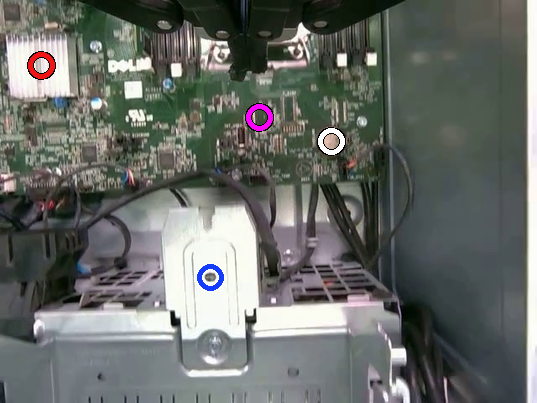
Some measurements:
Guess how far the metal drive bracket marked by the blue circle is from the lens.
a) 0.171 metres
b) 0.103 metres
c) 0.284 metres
a
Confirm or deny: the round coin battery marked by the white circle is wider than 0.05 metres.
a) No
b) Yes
a
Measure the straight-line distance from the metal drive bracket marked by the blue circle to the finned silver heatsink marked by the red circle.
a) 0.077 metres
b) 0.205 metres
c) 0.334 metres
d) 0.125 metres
b
